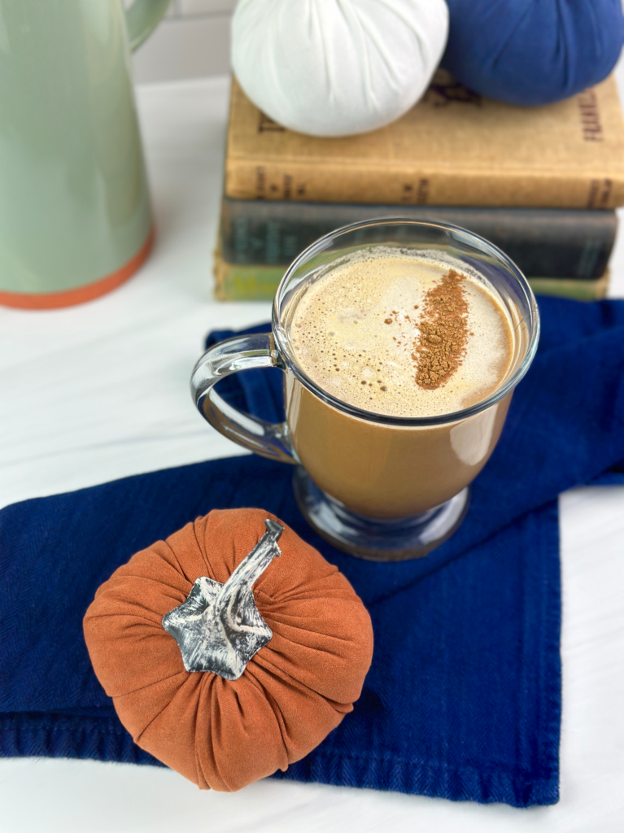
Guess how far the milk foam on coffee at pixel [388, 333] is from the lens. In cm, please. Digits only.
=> 47.6
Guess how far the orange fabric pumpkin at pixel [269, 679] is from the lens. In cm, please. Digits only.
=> 43.3
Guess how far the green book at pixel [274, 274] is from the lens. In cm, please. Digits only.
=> 60.0
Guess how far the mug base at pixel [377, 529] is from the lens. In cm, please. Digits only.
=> 52.1
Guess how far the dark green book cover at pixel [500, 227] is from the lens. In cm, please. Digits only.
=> 58.0
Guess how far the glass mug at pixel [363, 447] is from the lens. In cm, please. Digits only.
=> 45.5
